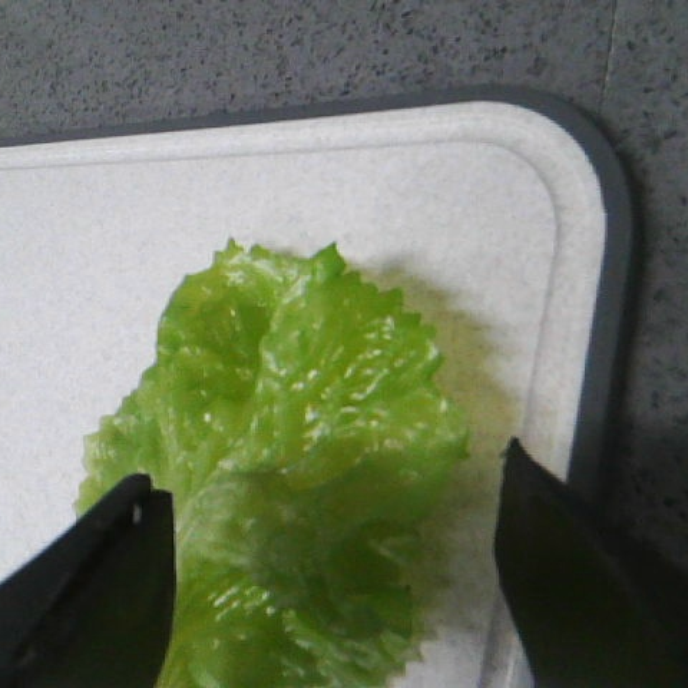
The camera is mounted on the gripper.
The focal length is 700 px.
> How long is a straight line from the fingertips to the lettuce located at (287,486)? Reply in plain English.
The separation between the fingertips and the lettuce located at (287,486) measures 1.2 inches.
